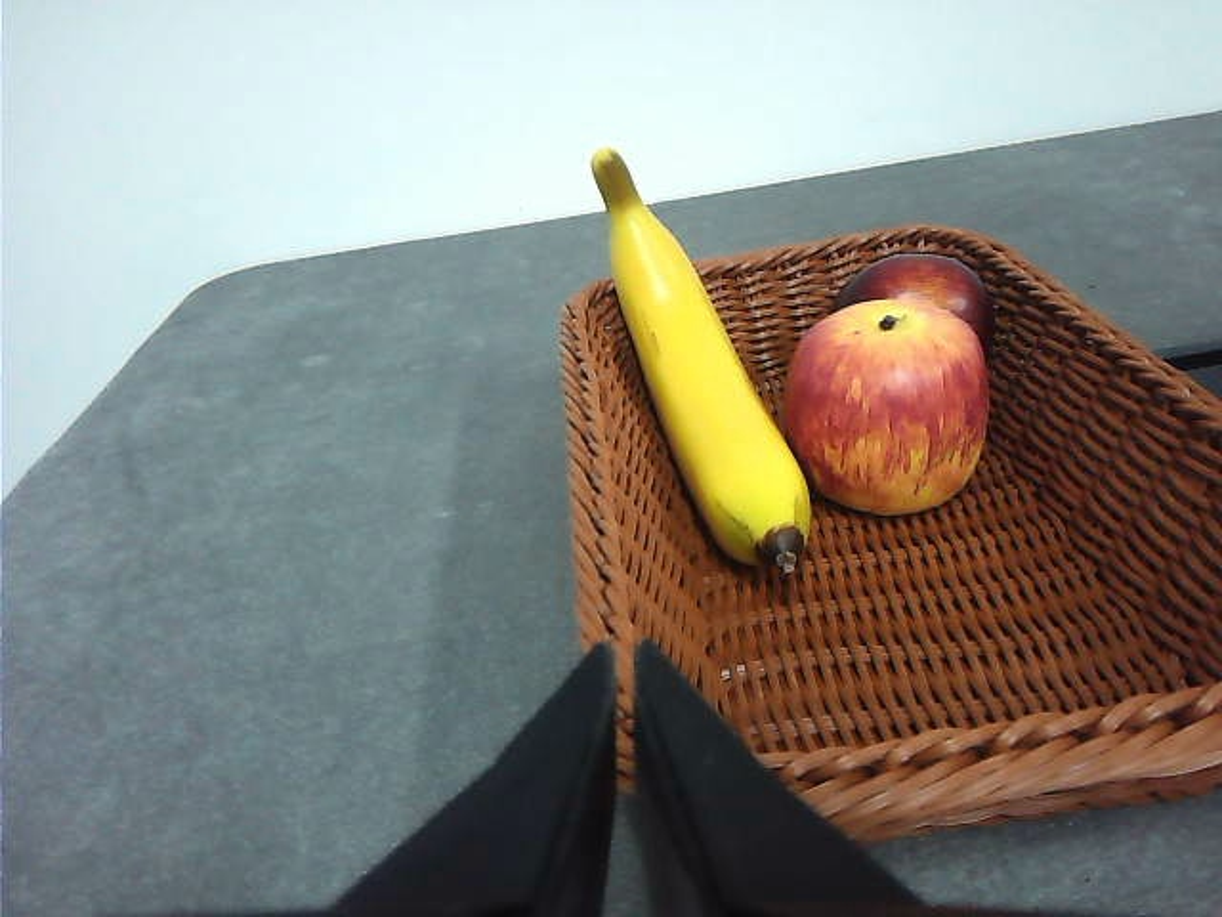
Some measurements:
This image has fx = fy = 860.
Is the red apple at x=884, y=405 more than 0.11 m in width?

No

Please report the distance between the lens and the wicker basket at x=1070, y=726. Measure in m. Leave out the unit.

0.176

what is distance of the darker red fruit at x=921, y=283 to the camera
Measure in m. Leave out the unit.

0.331

Any idea how far the wicker basket at x=1070, y=726 is from the yellow banana at x=703, y=392 in m? Leave out the unit.

0.177

